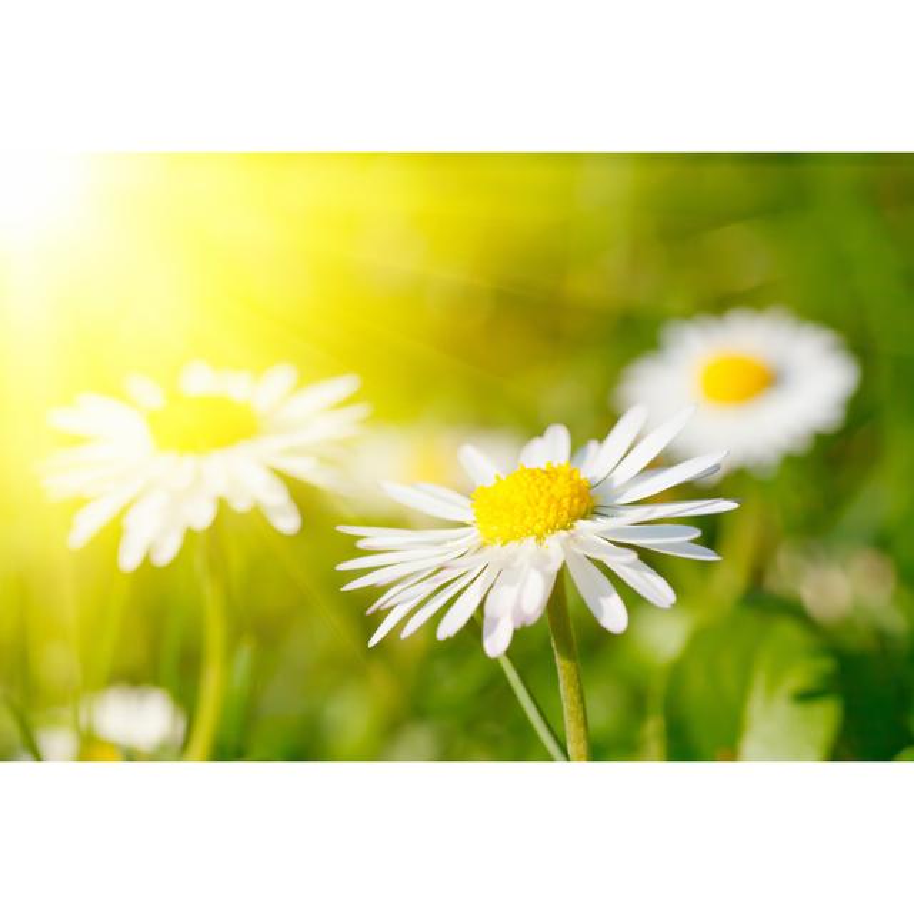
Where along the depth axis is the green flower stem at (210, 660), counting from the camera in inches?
5.5 inches

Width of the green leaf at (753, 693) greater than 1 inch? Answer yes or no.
no

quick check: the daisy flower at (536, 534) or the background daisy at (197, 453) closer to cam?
the daisy flower

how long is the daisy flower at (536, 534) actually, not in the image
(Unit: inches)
1.0 inches

